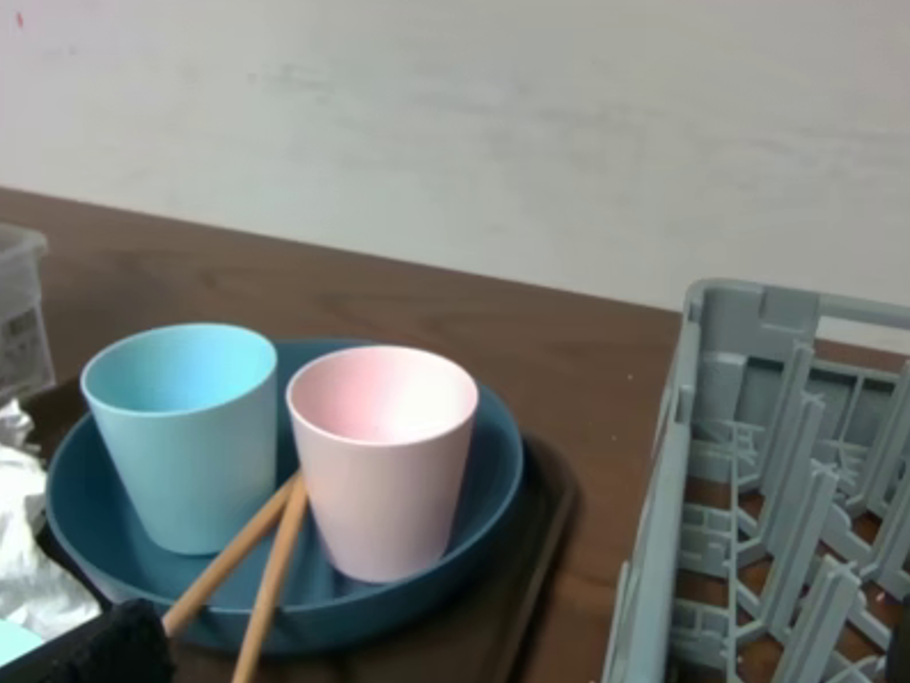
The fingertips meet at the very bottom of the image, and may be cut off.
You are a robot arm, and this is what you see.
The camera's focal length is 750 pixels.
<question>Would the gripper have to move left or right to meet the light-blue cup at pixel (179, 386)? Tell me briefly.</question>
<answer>I'd say left.</answer>
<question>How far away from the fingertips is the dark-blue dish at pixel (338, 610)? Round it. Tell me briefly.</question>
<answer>19 centimeters, roughly.</answer>
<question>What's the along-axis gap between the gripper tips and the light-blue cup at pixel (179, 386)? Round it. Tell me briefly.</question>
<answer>Roughly 23 centimeters ahead of the tips.</answer>
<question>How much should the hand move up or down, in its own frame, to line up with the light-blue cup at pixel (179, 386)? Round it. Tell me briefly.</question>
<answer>Move 6 centimeters down.</answer>
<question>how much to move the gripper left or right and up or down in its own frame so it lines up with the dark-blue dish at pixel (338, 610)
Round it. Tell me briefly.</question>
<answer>Move 6 centimeters left and 11 centimeters down.</answer>
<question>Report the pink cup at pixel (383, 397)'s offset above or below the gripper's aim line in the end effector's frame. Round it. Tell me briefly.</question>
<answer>Shift 7 centimeters down.</answer>
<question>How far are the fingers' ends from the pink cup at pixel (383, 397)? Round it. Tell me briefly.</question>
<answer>approx 24 centimeters</answer>
